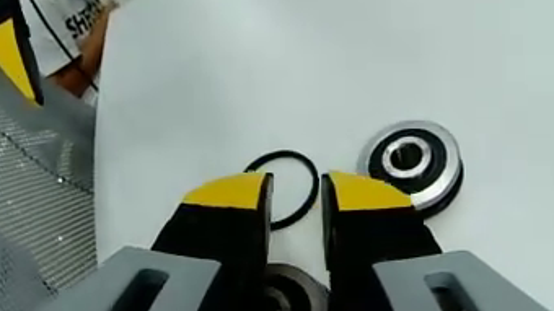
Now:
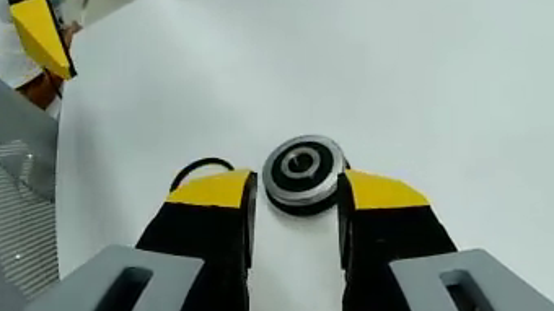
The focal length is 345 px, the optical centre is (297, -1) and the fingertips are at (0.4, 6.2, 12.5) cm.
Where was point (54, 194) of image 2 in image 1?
[92, 184]
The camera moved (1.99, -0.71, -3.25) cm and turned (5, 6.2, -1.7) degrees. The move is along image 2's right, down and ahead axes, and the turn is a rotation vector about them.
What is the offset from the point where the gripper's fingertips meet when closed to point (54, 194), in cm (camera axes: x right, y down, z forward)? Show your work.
Match in image 1: (92, 184)
Lens distortion: too large to triangulate
Depth by eye ≈ 20.2 cm
Right of the camera ≈ -20.4 cm
Down from the camera ≈ 16.4 cm
Offset = (right, down, depth) − fingertips = (-20.4, 16.4, 20.2) − (0.4, 6.2, 12.5) = (-20.8, 10.2, 7.7) cm
Between the fingers? no
